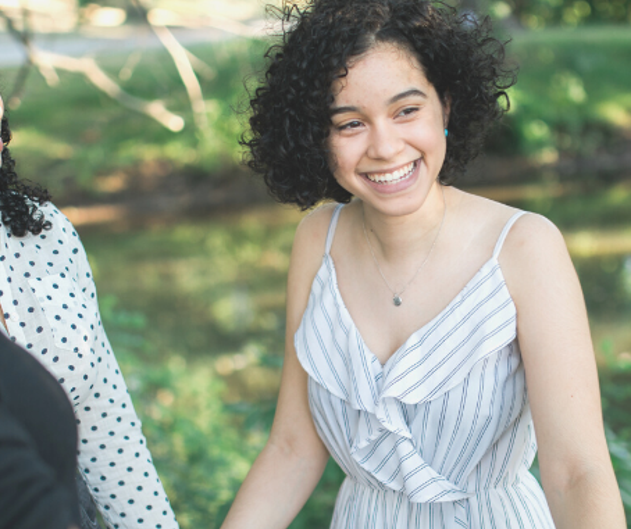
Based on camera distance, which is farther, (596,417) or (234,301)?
(234,301)

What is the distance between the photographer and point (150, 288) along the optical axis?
11.8m

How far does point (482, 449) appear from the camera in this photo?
7.68 ft

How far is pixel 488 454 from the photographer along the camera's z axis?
237 cm

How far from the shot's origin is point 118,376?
8.17 feet

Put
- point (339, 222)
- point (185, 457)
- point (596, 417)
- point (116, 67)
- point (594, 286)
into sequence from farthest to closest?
1. point (116, 67)
2. point (594, 286)
3. point (185, 457)
4. point (339, 222)
5. point (596, 417)

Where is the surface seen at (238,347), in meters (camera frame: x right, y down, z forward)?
(-0.62, 0.68, 9.23)

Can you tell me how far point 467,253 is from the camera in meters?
2.41

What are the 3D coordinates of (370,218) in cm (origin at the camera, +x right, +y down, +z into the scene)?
(12, -10, 257)

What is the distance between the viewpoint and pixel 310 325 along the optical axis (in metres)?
2.51

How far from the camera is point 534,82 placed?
18009 mm

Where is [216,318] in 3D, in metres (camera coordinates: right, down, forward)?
(-0.90, 0.50, 10.38)

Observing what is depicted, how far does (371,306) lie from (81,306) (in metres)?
0.62

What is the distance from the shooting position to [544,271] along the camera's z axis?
7.47 feet

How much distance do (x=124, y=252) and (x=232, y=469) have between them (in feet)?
30.1

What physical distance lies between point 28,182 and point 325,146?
68 centimetres

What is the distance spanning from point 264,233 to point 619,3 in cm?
1461

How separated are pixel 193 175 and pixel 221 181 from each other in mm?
439

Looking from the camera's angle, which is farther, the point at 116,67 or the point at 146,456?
the point at 116,67

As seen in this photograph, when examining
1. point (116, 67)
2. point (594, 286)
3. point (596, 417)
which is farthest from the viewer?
point (116, 67)

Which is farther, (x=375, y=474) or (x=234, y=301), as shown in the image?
(x=234, y=301)

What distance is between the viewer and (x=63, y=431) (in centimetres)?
143

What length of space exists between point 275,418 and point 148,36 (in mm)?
21015
